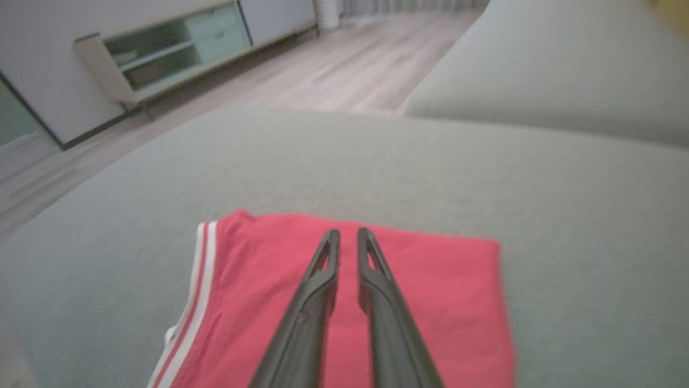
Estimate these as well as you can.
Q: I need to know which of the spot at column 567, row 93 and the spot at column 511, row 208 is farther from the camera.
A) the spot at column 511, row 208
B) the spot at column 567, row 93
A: B)
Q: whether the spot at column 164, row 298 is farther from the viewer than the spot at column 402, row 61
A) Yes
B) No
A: B)
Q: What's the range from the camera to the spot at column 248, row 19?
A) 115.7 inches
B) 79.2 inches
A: B)
